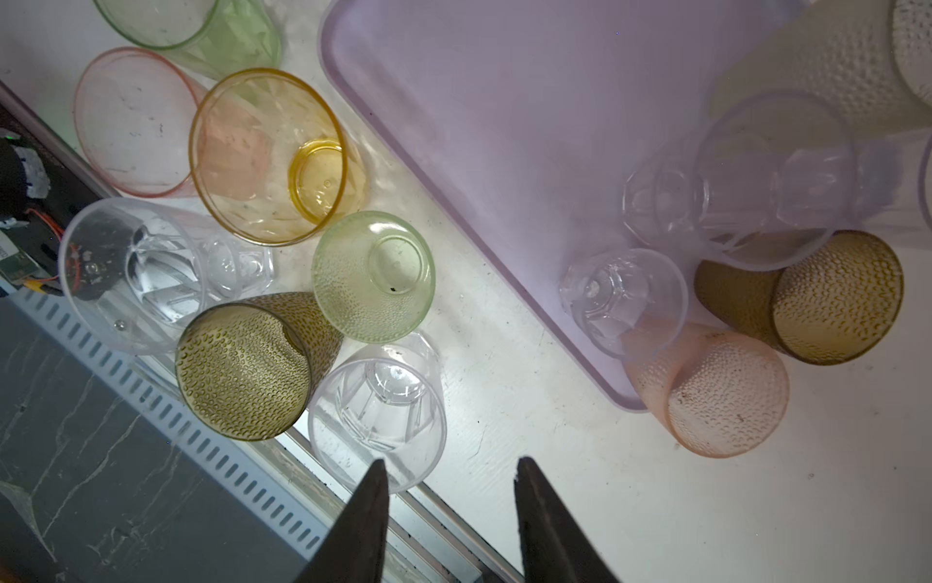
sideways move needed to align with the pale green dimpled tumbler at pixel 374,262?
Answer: left by 4.7cm
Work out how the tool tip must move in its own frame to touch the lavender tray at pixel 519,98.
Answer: right by 4.9cm, up by 9.9cm, forward by 21.8cm
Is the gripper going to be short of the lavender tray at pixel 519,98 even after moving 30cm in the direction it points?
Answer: no
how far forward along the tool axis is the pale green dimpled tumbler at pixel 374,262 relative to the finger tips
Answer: around 11.7cm
